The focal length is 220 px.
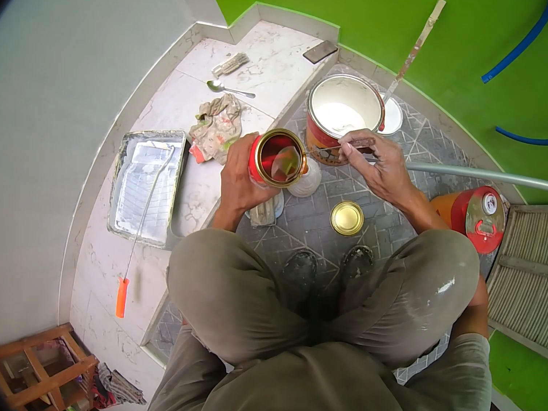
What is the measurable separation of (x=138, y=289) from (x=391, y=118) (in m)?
1.066

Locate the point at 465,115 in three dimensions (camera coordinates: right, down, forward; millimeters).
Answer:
(616, -296, 479)

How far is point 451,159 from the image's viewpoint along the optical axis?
612 mm

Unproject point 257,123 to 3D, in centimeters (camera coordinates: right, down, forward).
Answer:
(-4.9, -23.7, 61.7)

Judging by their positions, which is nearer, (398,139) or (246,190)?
(246,190)

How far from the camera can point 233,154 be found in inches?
15.91

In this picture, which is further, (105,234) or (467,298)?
(105,234)

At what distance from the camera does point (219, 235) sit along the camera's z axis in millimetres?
248

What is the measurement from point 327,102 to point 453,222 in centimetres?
48.6

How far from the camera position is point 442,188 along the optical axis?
0.608m

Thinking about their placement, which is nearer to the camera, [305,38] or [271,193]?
[271,193]

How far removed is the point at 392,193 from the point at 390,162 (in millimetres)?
48

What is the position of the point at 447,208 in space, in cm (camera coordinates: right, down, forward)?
(51.0, 0.8, 51.2)

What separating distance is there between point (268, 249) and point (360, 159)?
1.477 ft

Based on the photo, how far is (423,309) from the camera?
0.625 ft

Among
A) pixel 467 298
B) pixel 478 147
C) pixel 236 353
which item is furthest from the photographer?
pixel 478 147

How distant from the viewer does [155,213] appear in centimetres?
60.6

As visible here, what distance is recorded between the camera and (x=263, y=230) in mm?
671

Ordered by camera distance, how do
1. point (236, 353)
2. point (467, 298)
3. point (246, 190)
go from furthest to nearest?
1. point (246, 190)
2. point (236, 353)
3. point (467, 298)

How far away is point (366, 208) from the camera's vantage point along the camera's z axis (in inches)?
25.55

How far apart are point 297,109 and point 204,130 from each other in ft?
0.961

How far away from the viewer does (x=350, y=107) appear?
0.567 metres

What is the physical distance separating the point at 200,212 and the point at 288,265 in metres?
0.296
